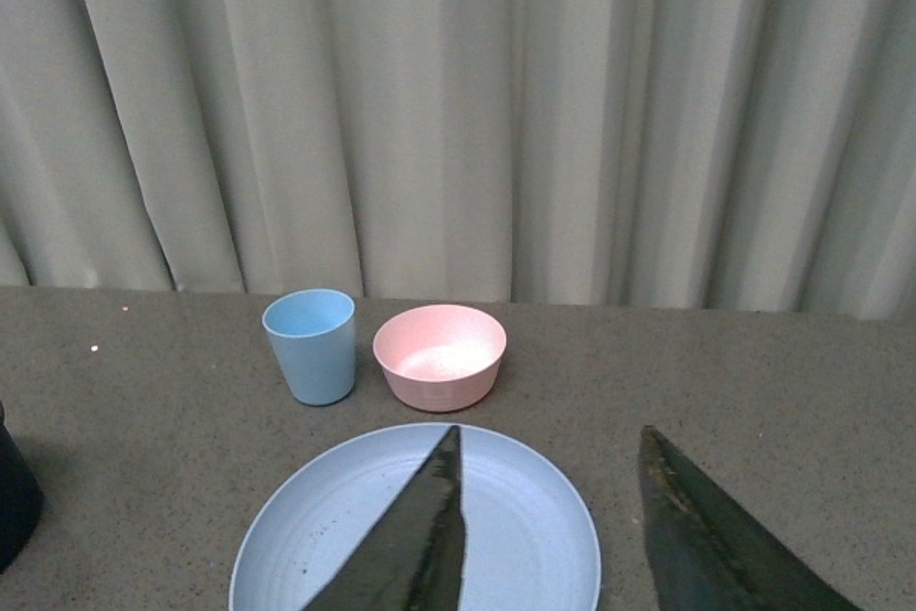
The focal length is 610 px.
axial distance tip to the blue plate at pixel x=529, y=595 ... 15.6 centimetres
